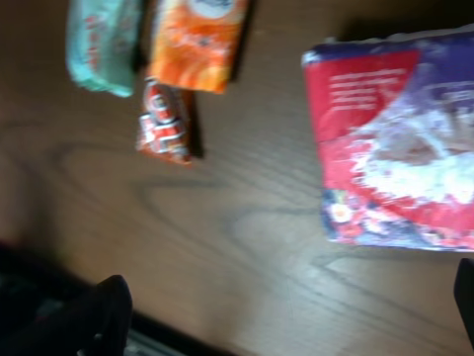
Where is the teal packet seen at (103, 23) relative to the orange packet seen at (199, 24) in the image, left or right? left
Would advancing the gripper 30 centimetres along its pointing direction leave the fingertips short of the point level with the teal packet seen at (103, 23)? no
